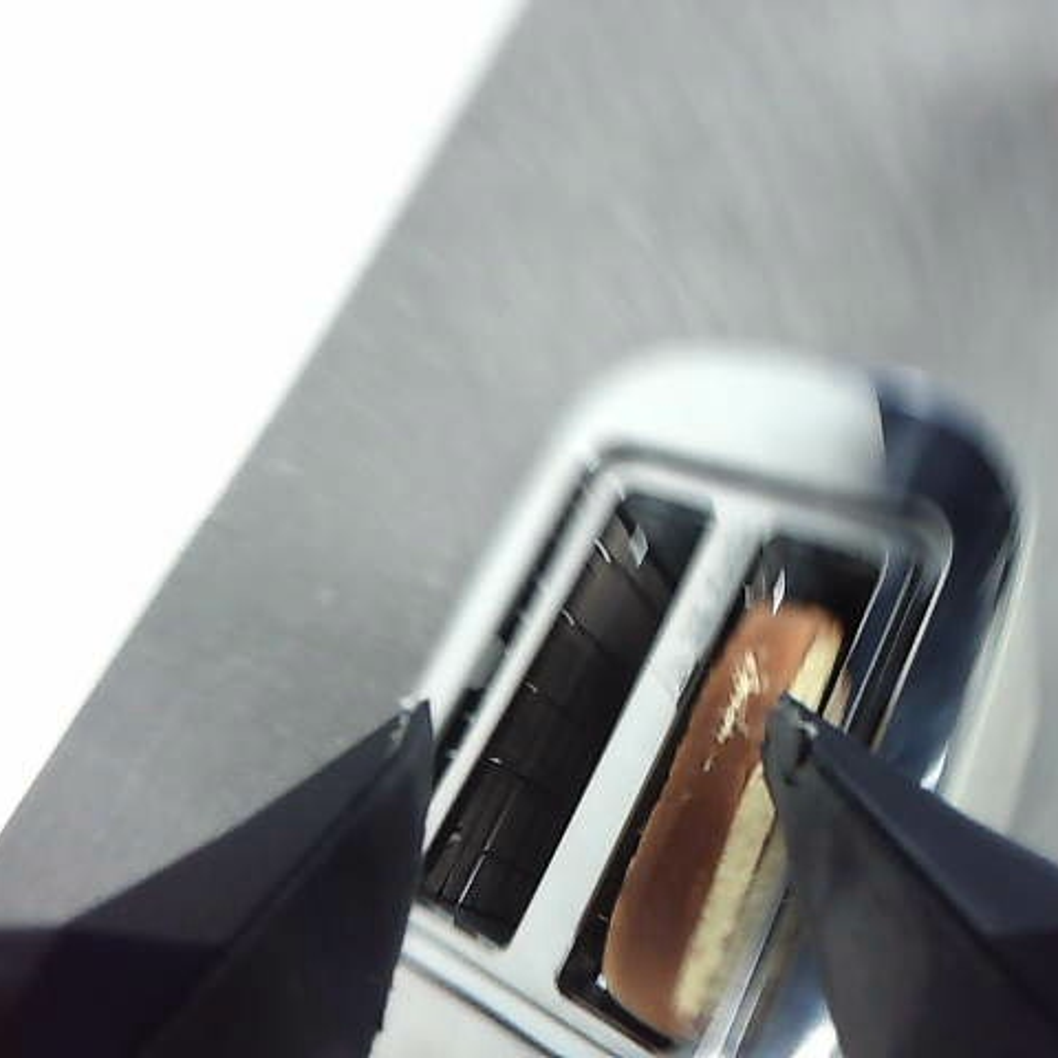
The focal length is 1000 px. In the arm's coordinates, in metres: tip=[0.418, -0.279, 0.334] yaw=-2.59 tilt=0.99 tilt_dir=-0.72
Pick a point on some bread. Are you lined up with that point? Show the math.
Bread: at (691, 871)
Going straight down, the gripper lands at: (955, 1022)
Error right in the picture: about -0.020 m
Error up in the picture: about 0.005 m
Picture right, in the arm's axes = (cos(yaw), sin(yaw)) = (cos(-2.59), sin(-2.59)) = (-0.852, -0.524)
Picture up, in the arm's axes = (-sin(yaw), cos(yaw)) = (0.524, -0.852)
Move = error right * picture right + error up * picture up = -0.020 * (-0.852, -0.524) + 0.005 * (0.524, -0.852) = (0.020, 0.006) m
New position = tip + move = (0.418, -0.279) + (0.020, 0.006) = (0.438, -0.273) m
Length of the move = sqrt(0.020^2 + 0.006^2) = 0.021 m
Lined up (within 0.02 m)? 0.021 >= 0.02, so no
